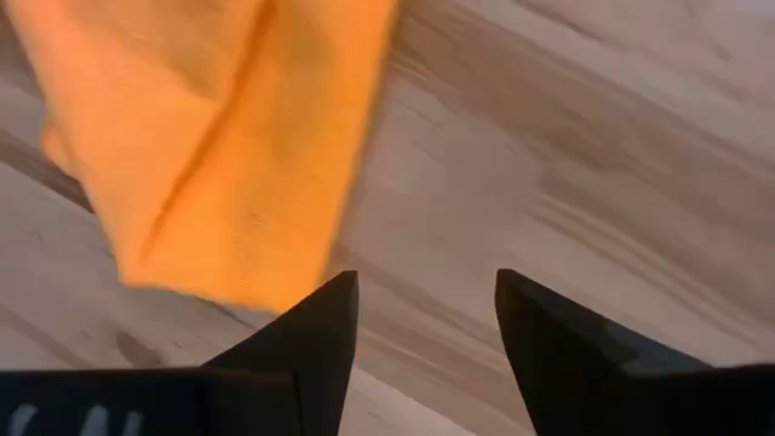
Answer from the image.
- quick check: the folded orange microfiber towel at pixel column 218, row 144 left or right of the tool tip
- left
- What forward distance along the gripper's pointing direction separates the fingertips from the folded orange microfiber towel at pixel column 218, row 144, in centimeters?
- approximately 7.9 cm
